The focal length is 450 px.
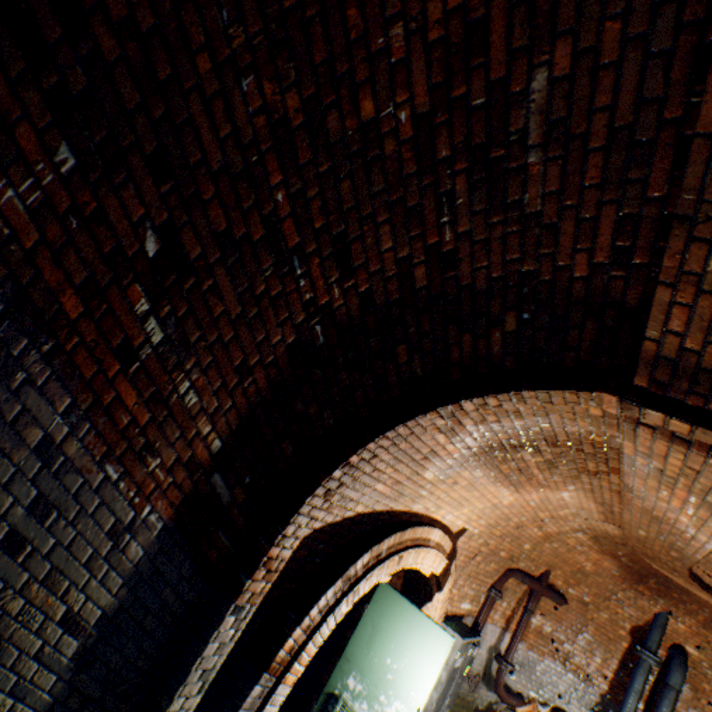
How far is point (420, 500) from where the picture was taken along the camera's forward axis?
4.88 m

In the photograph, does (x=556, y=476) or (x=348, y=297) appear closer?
(x=348, y=297)

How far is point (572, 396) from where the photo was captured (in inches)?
113

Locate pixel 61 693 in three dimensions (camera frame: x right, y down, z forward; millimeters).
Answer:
(-1658, 1887, 2746)

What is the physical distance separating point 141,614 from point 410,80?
3.43 m

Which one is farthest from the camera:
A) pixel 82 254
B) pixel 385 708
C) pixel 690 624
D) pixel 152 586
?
pixel 690 624

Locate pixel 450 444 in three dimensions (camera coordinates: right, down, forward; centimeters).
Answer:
(83, 76, 399)

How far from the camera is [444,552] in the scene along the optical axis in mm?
5914

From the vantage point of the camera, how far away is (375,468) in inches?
154

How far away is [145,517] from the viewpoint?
2720mm

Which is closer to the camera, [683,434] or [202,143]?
[202,143]

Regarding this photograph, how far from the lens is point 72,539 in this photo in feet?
8.04

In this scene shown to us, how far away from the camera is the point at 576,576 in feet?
30.2

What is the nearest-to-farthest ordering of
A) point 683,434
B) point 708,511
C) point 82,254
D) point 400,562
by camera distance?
1. point 82,254
2. point 683,434
3. point 708,511
4. point 400,562

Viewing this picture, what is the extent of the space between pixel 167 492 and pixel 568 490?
184 inches

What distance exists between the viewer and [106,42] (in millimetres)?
1692

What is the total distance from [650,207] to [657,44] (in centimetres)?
69

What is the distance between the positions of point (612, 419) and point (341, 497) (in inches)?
87.3

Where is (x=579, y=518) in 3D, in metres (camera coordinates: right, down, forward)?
(3.48, 2.50, 7.09)

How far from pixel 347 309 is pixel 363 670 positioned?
16.0 ft

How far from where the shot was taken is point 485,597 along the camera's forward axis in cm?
859

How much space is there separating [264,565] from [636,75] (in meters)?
3.57

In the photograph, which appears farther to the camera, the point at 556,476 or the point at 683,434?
the point at 556,476
